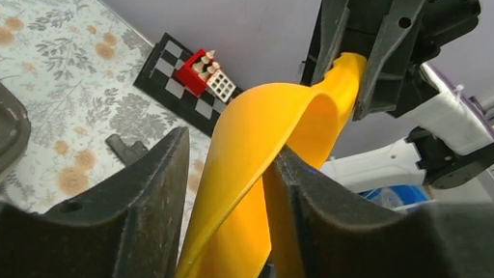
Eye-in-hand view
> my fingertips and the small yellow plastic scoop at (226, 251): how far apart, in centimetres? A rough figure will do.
Around 4 cm.
